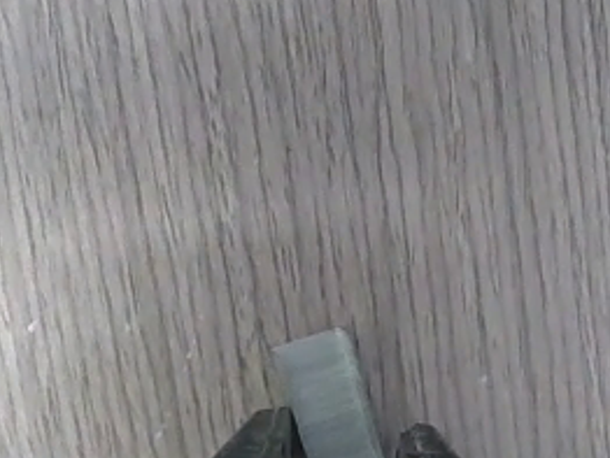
I'm wondering how far the surface at (x=555, y=291) is from the surface at (x=199, y=222). Report lengths in centimetres.
Answer:
6.2 centimeters
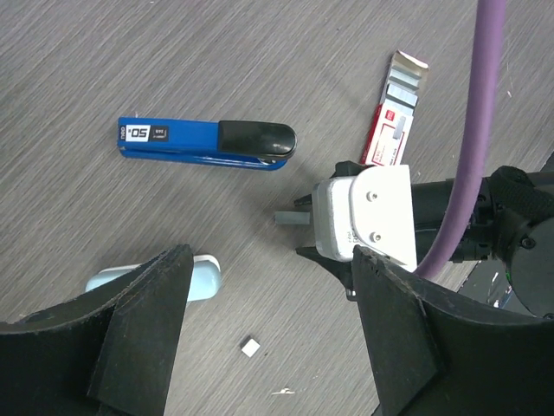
I'm wondering how far the surface at (x=382, y=128) is from the surface at (x=252, y=344). Report lengths in centimetres.
Answer:
25.1 centimeters
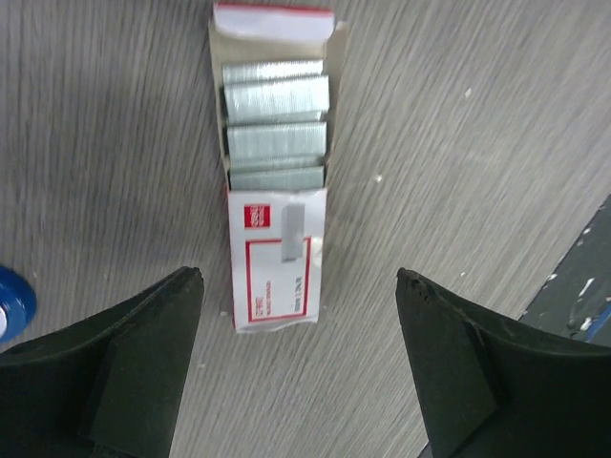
I'm wondering how far the surface at (x=525, y=254) is from the surface at (x=196, y=230). Report lengths in centimetres.
Answer:
17.1 centimeters
